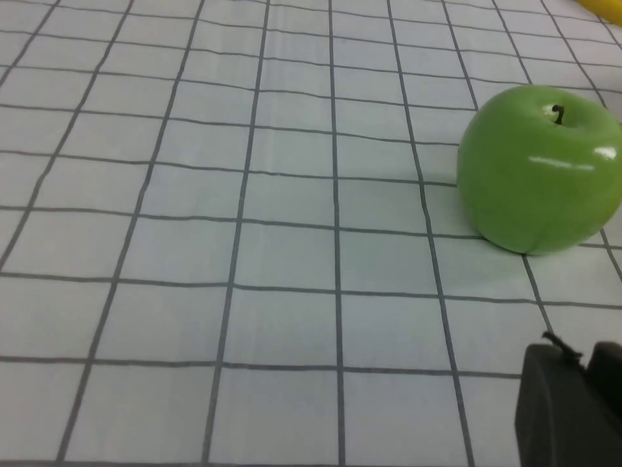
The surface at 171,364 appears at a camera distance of 0.23 m.
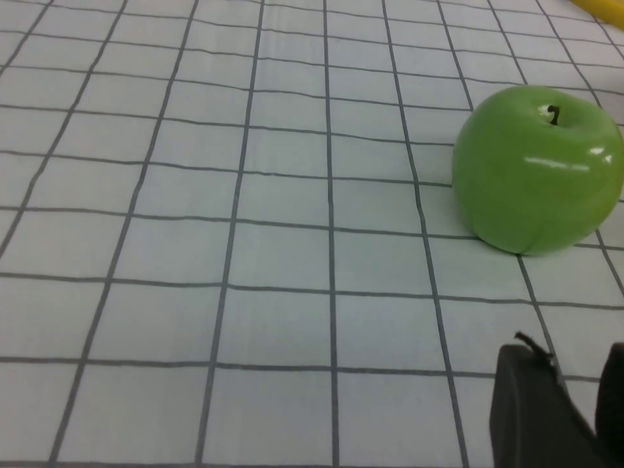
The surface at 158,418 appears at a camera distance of 0.21 m.
